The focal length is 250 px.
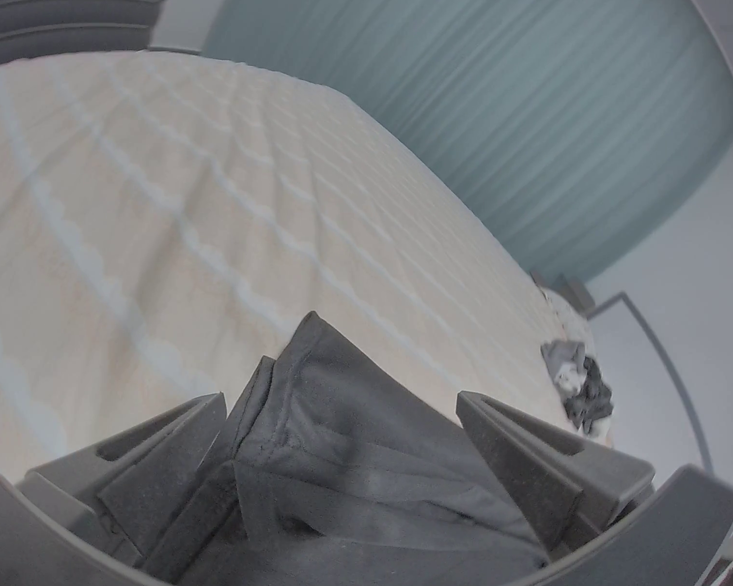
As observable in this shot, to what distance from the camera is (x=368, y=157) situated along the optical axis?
0.584 meters

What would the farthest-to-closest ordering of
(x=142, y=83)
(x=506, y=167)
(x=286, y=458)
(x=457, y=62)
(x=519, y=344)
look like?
(x=506, y=167), (x=457, y=62), (x=519, y=344), (x=142, y=83), (x=286, y=458)

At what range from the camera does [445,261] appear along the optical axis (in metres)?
0.496

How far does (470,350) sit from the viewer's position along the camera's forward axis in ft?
1.187

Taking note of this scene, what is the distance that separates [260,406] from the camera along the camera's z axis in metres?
0.133

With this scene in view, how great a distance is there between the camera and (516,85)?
3.408 feet

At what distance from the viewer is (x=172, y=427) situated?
5.8 cm

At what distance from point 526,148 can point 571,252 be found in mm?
815

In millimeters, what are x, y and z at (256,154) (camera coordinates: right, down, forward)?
(-136, -174, 270)

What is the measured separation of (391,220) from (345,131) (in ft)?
1.219

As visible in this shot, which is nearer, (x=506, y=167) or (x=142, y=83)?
(x=142, y=83)

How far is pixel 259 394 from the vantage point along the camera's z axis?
0.137 meters

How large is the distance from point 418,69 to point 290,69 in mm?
846

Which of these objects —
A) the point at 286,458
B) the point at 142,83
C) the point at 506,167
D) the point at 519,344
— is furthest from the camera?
the point at 506,167

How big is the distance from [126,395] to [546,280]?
87.33 inches

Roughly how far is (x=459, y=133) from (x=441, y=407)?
1548mm

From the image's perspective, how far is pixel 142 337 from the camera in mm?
110

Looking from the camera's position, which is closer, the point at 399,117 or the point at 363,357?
the point at 363,357

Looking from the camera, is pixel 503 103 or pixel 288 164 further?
pixel 503 103

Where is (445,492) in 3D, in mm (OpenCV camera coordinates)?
(69, 165, 175)

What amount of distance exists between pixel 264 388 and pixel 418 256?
338mm

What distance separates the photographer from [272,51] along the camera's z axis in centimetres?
119.6

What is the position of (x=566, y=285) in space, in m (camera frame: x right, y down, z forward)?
(1.492, -0.030, 1.625)
